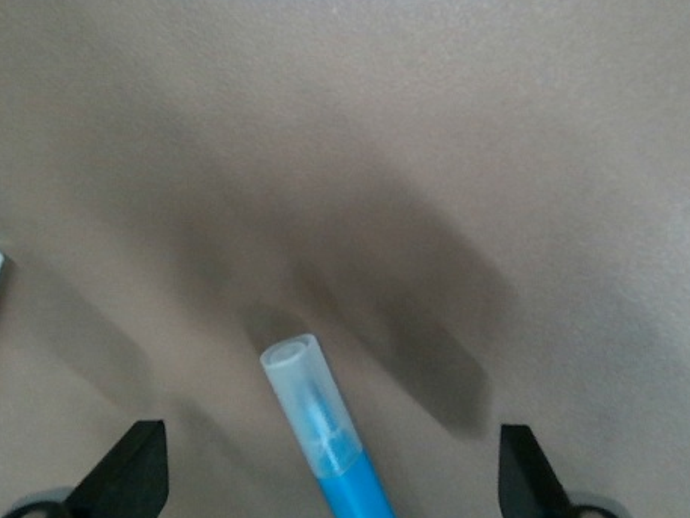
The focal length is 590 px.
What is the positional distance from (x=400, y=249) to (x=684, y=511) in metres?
0.110

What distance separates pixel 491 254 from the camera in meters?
0.144

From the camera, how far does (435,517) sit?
171 millimetres

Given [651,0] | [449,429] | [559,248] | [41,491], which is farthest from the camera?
[41,491]

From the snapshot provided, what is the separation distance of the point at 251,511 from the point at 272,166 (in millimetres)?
103

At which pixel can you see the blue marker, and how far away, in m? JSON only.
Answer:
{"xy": [361, 515], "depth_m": 0.163}

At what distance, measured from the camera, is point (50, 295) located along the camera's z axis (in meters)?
0.162

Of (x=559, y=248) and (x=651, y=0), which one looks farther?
(x=559, y=248)

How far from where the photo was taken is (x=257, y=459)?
172mm

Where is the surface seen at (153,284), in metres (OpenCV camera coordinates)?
(-0.050, 0.007, 0.157)

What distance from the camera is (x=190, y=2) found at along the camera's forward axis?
0.435 feet

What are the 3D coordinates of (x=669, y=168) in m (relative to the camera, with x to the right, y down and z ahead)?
(0.076, -0.021, 0.132)

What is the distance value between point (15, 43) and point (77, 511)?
0.349 feet

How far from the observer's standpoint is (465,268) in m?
0.146

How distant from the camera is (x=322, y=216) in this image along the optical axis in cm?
14.6

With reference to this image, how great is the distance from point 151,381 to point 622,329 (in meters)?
0.127

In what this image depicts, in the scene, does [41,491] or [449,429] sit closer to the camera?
[449,429]

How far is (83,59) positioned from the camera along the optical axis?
0.140 meters
